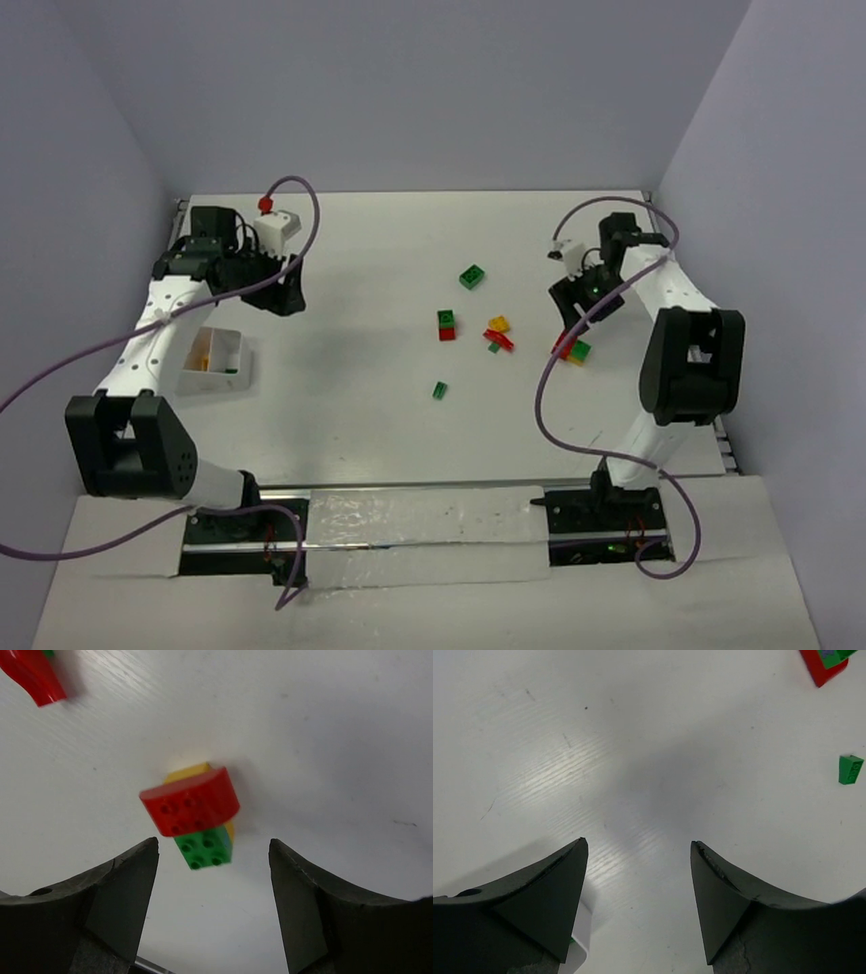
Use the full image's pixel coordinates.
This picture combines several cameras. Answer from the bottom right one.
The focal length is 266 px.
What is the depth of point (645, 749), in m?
0.296
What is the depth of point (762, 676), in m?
0.300
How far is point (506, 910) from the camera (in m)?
0.068
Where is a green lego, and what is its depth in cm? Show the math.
Location: (849, 770)
Opposite edges: (850, 784), (851, 755)
Span in the image = √((851 − 850)² + (784 − 755)²) = 29 px
True span ≈ 3.6 cm
Depth = focal length × true span / span in the image = 266 × 3.6 / 29 = 33.0 cm
